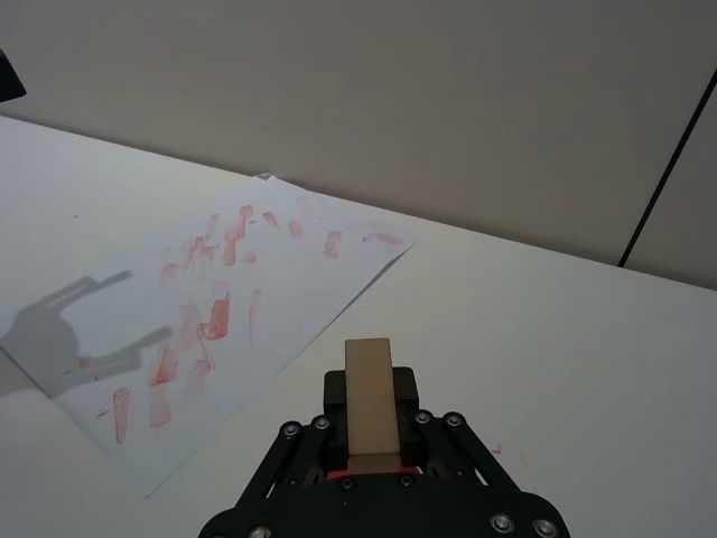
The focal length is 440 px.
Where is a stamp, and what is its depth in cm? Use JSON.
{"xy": [369, 392], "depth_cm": 15.4}
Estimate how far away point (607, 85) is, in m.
0.319
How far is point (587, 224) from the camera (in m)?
0.397
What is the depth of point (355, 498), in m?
0.106
